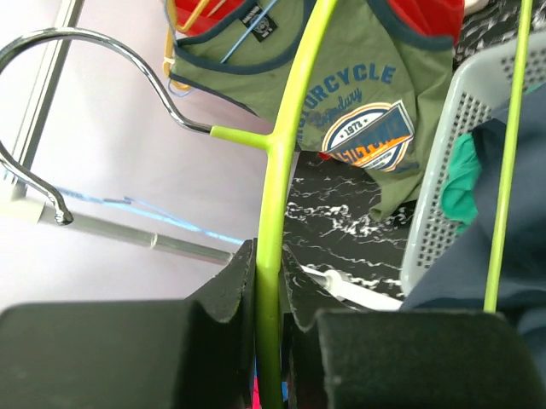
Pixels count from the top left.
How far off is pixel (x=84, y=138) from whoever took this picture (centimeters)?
About 59.5 centimeters.

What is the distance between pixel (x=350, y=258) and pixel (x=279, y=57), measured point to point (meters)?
Roughly 0.389 meters in a straight line.

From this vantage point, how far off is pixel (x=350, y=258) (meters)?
Approximately 0.655 meters.

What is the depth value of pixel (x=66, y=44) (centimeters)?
36.9 centimeters or so.

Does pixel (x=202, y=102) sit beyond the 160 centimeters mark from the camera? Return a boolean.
False

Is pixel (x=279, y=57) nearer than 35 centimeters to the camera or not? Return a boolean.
False

